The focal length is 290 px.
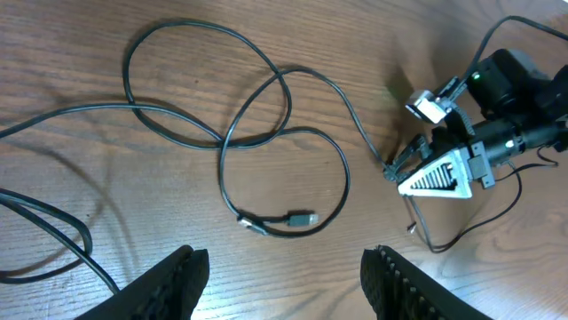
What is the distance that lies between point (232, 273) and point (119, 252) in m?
0.11

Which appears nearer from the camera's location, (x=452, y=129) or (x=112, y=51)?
(x=112, y=51)

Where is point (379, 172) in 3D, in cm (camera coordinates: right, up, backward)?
(13.3, -1.6, -41.2)

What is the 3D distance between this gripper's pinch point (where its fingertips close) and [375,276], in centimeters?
3.0

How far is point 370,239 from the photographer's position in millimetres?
407

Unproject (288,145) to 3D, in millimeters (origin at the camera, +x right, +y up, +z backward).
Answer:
(3, 18, -341)

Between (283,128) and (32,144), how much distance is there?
23.0 centimetres

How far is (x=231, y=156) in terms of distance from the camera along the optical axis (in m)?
0.31

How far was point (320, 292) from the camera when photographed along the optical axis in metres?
0.37

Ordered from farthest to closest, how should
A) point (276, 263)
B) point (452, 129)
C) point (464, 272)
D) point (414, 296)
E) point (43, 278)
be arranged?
point (464, 272), point (452, 129), point (276, 263), point (43, 278), point (414, 296)

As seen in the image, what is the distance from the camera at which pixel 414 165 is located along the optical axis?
0.44 m

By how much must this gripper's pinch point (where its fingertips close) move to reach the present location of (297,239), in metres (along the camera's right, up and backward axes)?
(0.015, -0.062, -0.255)

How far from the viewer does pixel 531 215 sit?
2.082 ft

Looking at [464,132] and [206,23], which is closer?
[206,23]

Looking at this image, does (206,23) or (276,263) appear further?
(276,263)

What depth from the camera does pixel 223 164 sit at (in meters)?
0.30

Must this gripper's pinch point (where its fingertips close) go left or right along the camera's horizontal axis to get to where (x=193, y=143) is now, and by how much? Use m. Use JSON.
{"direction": "left", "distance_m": 0.092}

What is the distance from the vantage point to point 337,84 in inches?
14.74

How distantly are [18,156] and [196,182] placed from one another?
141 millimetres

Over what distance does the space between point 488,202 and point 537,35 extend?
0.41 metres

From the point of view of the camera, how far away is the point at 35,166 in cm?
23.1

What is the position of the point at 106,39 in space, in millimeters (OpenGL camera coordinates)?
(-159, 107, -253)

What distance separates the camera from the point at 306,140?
35.3 cm

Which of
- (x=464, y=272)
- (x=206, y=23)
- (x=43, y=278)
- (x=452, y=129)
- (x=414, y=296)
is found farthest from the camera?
(x=464, y=272)

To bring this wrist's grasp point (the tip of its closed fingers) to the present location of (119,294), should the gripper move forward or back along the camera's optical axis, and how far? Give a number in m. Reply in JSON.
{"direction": "back", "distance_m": 0.034}

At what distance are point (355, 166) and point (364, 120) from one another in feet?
0.21

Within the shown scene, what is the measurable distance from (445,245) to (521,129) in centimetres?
23.8
